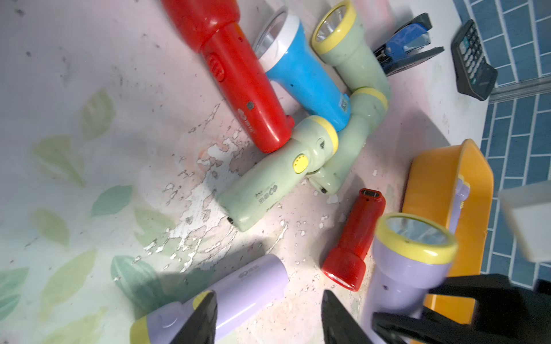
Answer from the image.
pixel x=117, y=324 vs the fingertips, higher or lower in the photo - lower
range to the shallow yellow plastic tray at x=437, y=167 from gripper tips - 35 cm
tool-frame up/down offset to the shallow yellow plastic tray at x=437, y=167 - down: 3 cm
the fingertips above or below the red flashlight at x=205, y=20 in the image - below
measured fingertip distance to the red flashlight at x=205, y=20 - 16 cm
